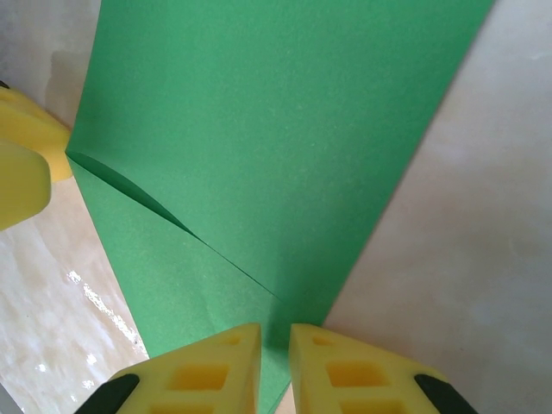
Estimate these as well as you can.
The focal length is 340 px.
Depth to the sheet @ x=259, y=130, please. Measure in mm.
81 mm

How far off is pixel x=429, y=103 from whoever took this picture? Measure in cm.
6 cm

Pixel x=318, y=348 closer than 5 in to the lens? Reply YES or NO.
YES

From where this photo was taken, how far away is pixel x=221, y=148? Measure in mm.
87 mm

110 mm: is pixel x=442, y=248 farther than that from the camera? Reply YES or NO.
NO

